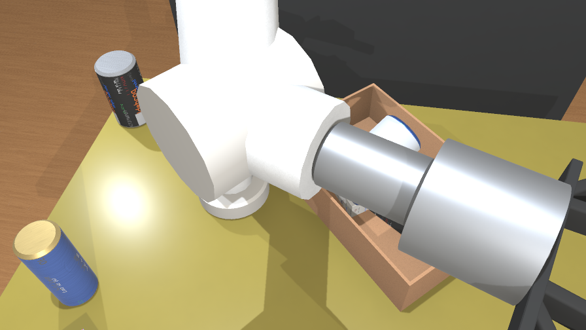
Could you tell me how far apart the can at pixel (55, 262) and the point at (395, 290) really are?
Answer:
40.7 centimetres.
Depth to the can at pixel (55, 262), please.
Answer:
54.8 centimetres.
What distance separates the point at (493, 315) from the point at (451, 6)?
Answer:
62.8 centimetres.
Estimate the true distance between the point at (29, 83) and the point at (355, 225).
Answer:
207.8 centimetres.
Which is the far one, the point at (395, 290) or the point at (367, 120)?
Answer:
The point at (367, 120).
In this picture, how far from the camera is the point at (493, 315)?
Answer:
60.4 centimetres.
